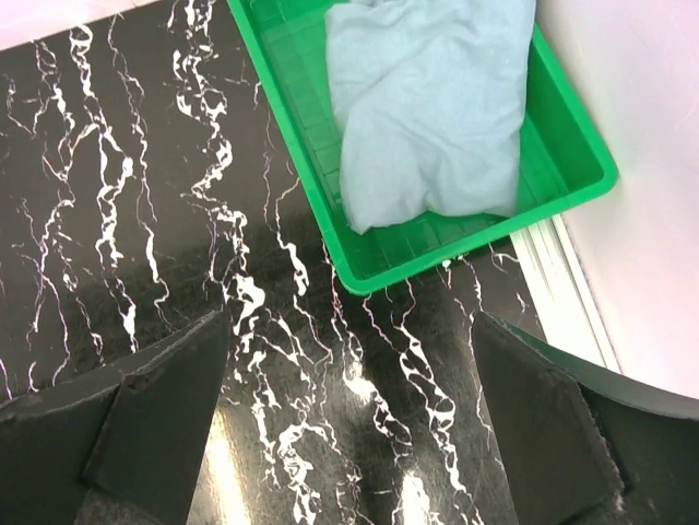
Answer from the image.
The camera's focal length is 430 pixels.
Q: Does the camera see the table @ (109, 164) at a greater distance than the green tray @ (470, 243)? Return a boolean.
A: true
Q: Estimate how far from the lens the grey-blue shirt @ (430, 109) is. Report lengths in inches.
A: Its depth is about 15.1 inches.
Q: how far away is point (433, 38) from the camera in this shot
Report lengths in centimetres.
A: That's 39.4 centimetres.
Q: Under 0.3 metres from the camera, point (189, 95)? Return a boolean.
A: false
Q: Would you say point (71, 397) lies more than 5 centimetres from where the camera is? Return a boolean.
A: true
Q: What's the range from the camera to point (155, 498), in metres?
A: Looks like 0.096 metres.
